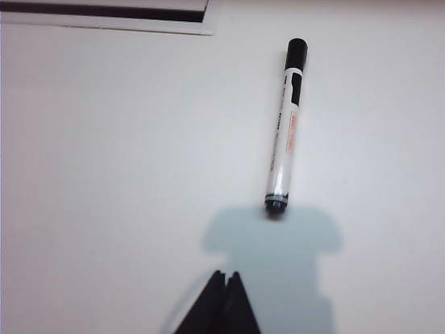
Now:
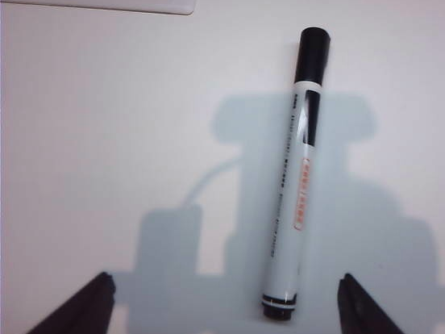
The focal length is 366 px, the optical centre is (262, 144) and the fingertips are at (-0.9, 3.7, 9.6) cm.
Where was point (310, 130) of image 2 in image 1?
[296, 96]
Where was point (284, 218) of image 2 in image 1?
[279, 146]
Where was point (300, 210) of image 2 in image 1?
[290, 142]
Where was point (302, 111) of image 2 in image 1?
[290, 85]
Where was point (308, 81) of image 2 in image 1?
[294, 67]
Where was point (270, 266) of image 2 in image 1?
[270, 176]
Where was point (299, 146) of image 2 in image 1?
[289, 104]
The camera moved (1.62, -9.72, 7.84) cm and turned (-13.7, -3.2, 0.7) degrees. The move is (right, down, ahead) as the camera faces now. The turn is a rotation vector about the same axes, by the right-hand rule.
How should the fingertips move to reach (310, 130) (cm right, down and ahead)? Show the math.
Same point in image 1: (296, 96)
Lens distortion: small
Without the rotation = (296, 96) rotated by (13.7, 3.2, -0.7) degrees = (318, 1)
Disparity in y = 1 - 130 = -129 px
Pixels from centre = 1 - 144 = -143 px
Depth = (focal length × move down - pixels from centre × move ahead) / disparity = (366 × (-9.72) - (-143) × 7.84) / (-129) = (-3557.52 - (-1121.12)) / (-129) = -2436.4 / (-129) = 18.9 cm
Right of the camera = (x - centre x) × depth / focal length = (310 - 262) × 18.9 / 366 = 2.5 cm
Down from the camera = (y - centre y) × depth / focal length = (130 - 144) × 18.9 / 366 = -0.7 cm
Offset = (right, down, depth) - fingertips = (2.5, -0.7, 18.9) - (-0.9, 3.7, 9.6) = (3.4, -4.4, 9.3) cm
If I closed now, would that point be between the fingertips? no
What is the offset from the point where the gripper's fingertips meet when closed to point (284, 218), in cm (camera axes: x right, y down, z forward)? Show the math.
Same point in image 1: (279, 146)
Lens distortion: small
Without the rotation = (279, 146) rotated by (13.7, 3.2, -0.7) degrees = (300, 56)
Disparity in y = 56 - 218 = -162 px
Pixels from centre = 56 - 144 = -88 px
Depth = (focal length × move down - pixels from centre × move ahead) / disparity = (366 × (-9.72) - (-88) × 7.84) / (-162) = (-3557.52 - (-689.92)) / (-162) = -2867.6 / (-162) = 17.7 cm
Right of the camera = (x - centre x) × depth / focal length = (284 - 262) × 17.7 / 366 = 1.1 cm
Down from the camera = (y - centre y) × depth / focal length = (218 - 144) × 17.7 / 366 = 3.6 cm
Offset = (right, down, depth) - fingertips = (1.1, 3.6, 17.7) - (-0.9, 3.7, 9.6) = (2.0, -0.1, 8.1) cm
If I closed now, would that point be between the fingertips? no
